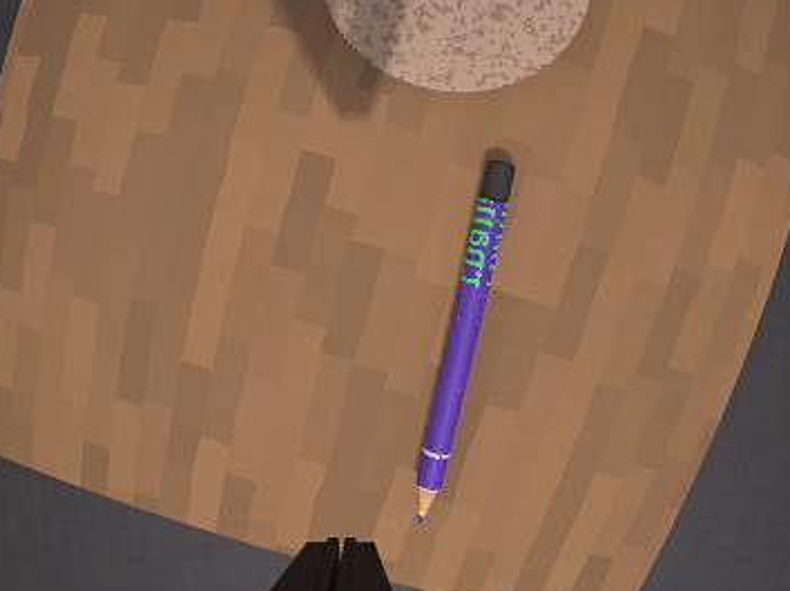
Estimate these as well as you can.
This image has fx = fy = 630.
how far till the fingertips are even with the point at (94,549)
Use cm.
14.0 cm.
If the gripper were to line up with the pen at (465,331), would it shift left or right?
Right.
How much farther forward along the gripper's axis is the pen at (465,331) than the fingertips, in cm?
12.8 cm.
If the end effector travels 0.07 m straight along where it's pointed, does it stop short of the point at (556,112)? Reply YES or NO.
YES.
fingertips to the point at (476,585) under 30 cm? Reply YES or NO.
YES.
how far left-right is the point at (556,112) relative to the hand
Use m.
0.059 m to the right.
